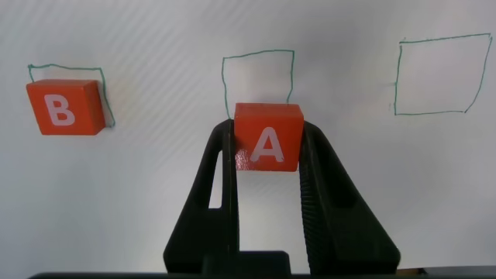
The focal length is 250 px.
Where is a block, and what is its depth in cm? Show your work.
Position in the image: (267, 122)
Endpoints: (235, 137), (301, 137)
Span in the image = 301 - 235 = 66 px
True span ≈ 2.9 cm
Distance = focal length × true span / span in the image = 250 × 2.9 / 66 = 11.0 cm
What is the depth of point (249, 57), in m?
0.146
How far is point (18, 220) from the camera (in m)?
0.182
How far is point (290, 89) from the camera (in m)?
0.156
